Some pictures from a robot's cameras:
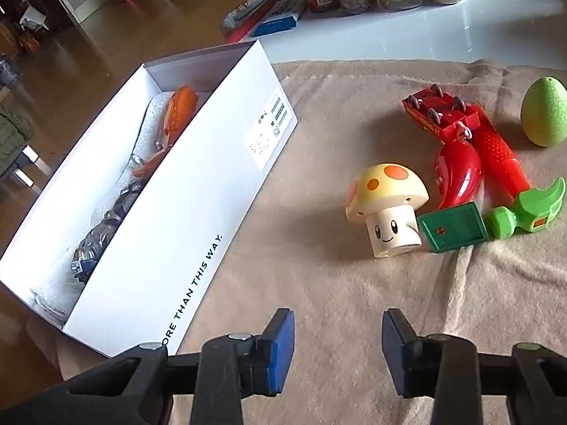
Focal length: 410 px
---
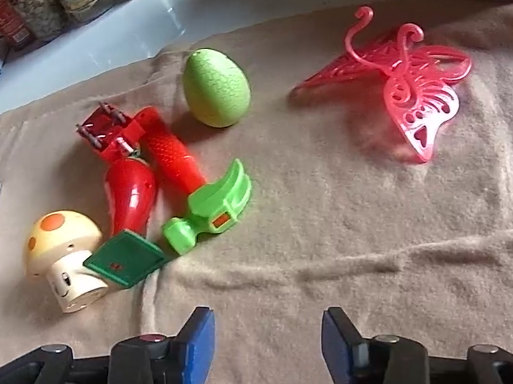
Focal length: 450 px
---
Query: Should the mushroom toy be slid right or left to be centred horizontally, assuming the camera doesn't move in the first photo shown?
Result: left
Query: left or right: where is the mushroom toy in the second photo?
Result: left
